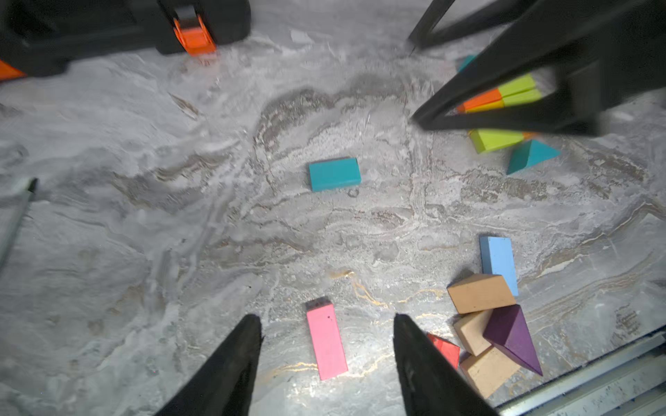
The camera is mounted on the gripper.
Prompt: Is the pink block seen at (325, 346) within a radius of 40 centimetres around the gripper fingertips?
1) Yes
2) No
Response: 1

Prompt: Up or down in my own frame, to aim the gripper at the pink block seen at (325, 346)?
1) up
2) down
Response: 2

